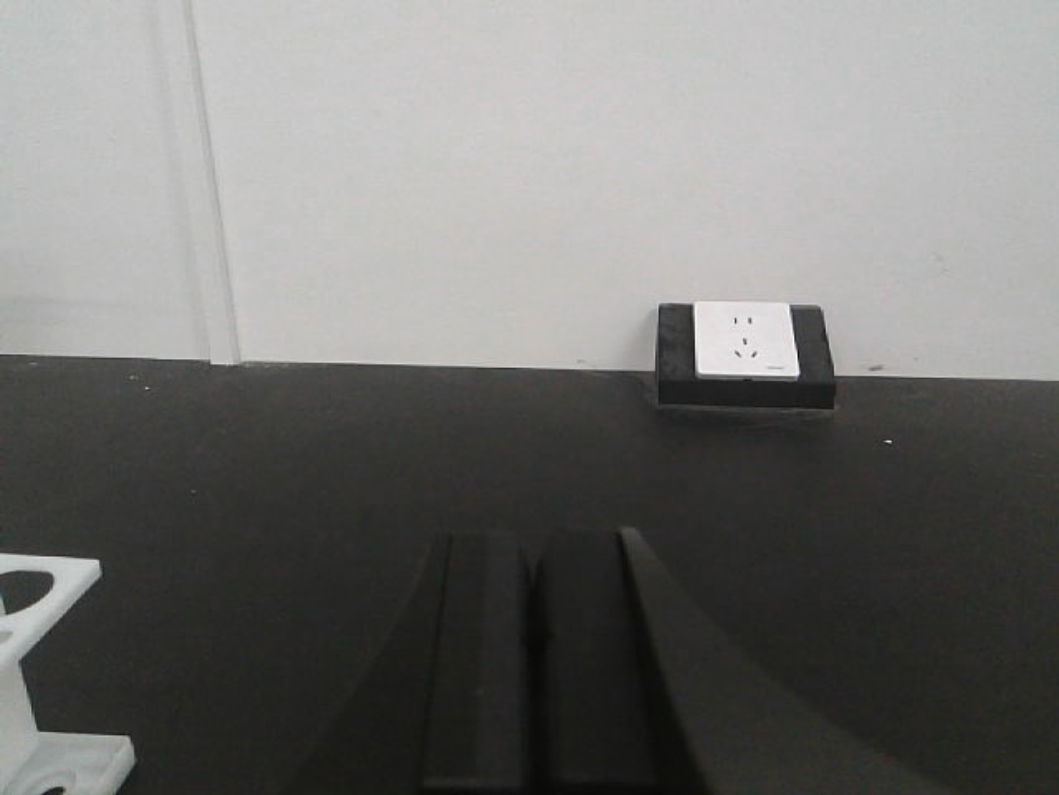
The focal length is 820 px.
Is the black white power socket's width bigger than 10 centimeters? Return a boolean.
true
